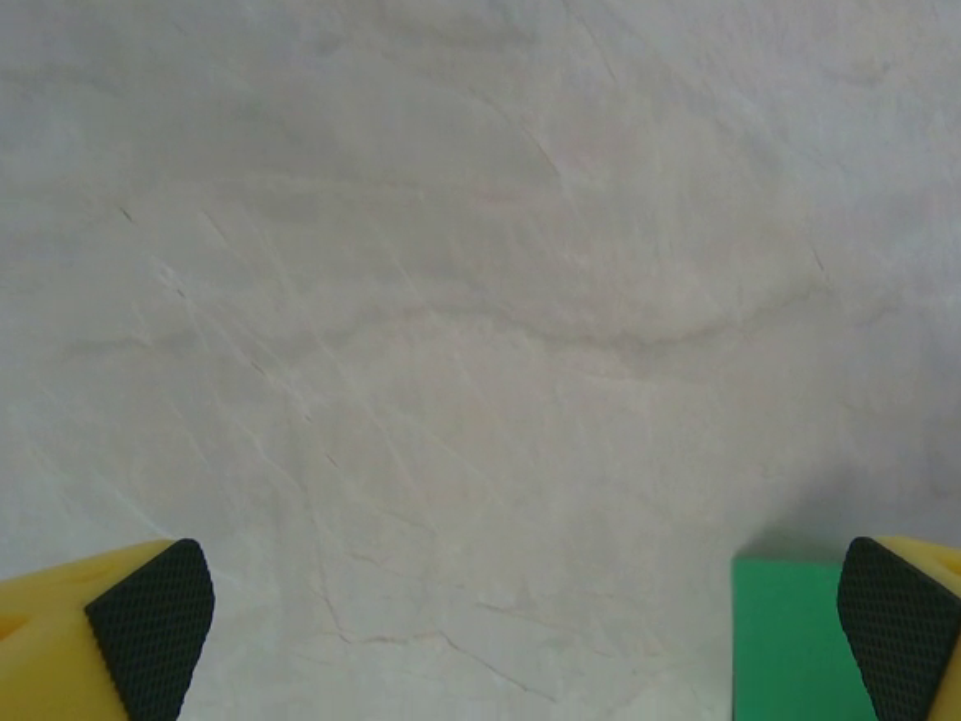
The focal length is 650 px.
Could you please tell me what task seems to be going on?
The gripper may be about to handle the green object, though the exact task isn't clear.

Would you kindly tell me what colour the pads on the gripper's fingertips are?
Black or dark grey

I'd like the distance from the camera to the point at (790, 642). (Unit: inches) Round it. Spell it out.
eleven inches

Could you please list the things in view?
Two gripper fingers, a green object, a marble-like surface

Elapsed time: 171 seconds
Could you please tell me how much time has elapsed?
The elapsed time is 171 seconds.

